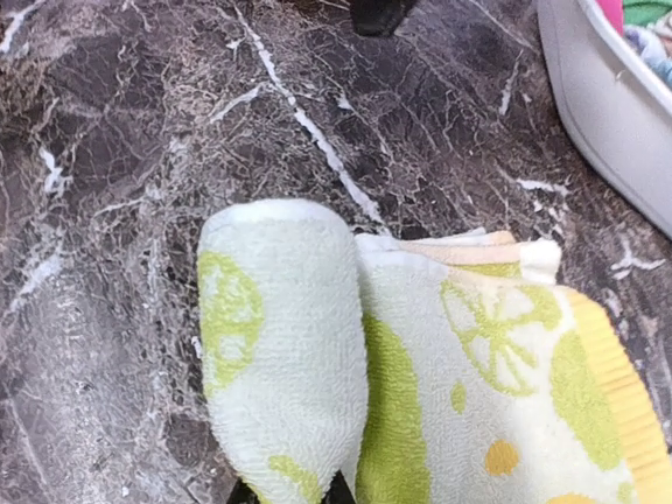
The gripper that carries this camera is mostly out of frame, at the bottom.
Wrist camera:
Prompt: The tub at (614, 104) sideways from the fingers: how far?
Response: 167 mm right.

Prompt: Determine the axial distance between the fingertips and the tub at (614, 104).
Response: 108 mm.

